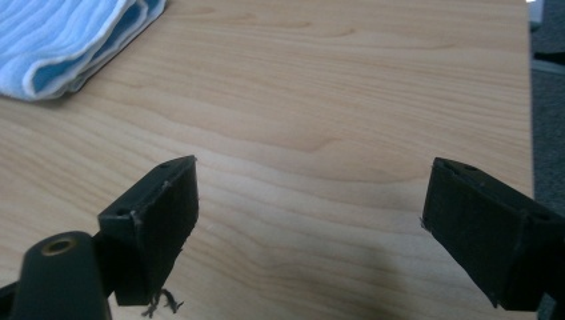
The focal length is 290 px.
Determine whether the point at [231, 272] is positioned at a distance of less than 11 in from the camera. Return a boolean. True
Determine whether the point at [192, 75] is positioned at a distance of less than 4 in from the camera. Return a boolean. False
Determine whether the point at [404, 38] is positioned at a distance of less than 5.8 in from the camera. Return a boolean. False
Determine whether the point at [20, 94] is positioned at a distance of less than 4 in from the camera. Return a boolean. False
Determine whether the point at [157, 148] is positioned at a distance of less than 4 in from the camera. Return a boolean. False
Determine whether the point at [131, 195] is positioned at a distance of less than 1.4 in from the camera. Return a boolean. False
